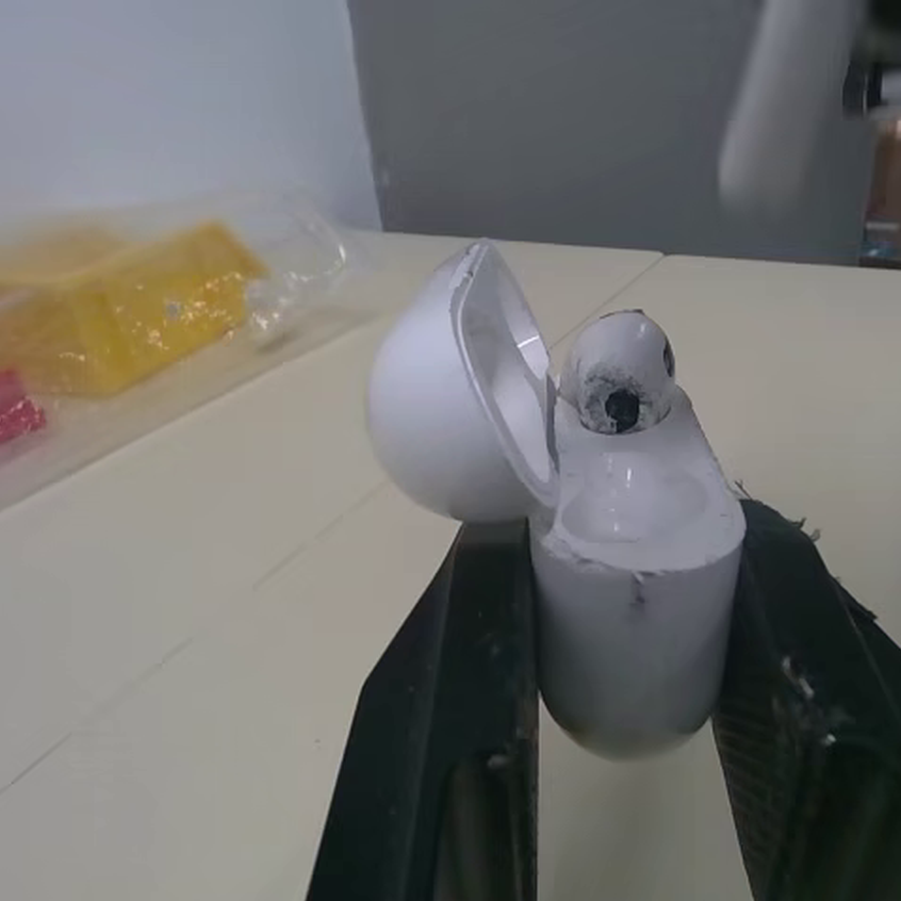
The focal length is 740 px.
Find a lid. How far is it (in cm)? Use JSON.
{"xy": [460, 381], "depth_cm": 6.4}
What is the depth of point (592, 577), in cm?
6.5
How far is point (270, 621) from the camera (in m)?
0.26
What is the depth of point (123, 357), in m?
0.47
